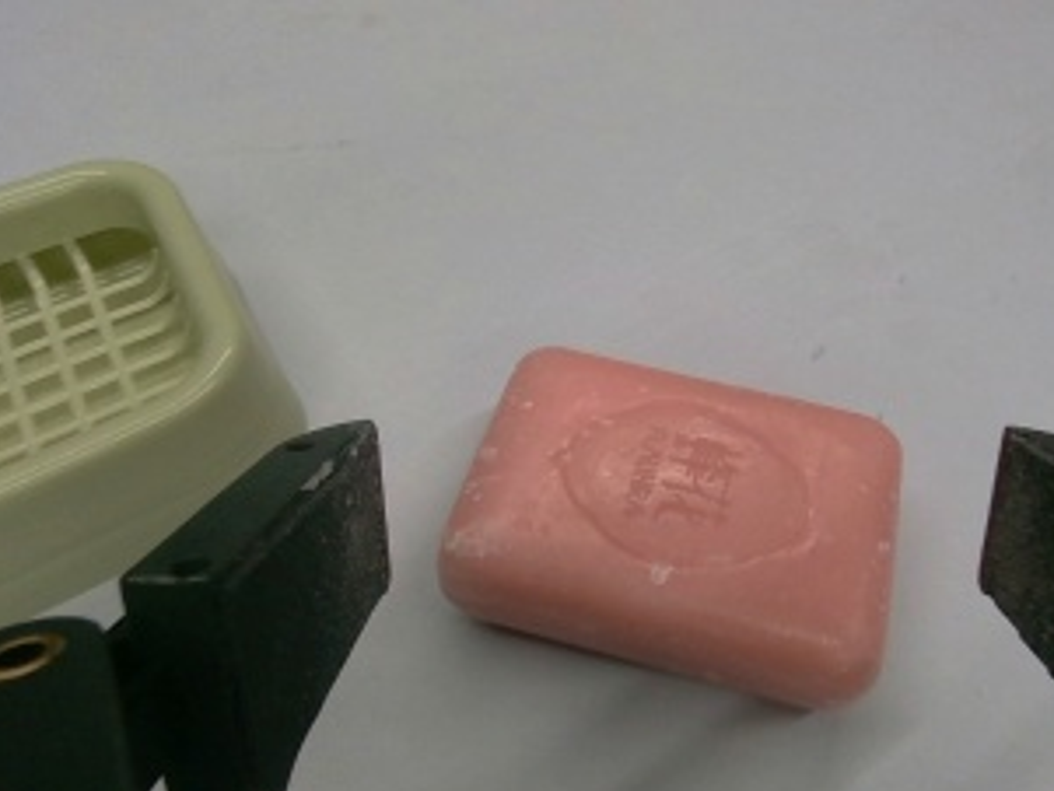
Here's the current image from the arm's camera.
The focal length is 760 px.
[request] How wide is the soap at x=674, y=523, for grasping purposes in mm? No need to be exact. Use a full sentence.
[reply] From the image, the width of the soap at x=674, y=523 is estimated at 52 millimetres.
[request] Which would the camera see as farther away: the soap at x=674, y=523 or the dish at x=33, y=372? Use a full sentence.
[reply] Between the soap at x=674, y=523 and the dish at x=33, y=372, the object deeper in the scene is the dish.
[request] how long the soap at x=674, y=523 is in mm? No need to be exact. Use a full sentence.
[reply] The estimated length of the soap at x=674, y=523 is 74 millimetres.
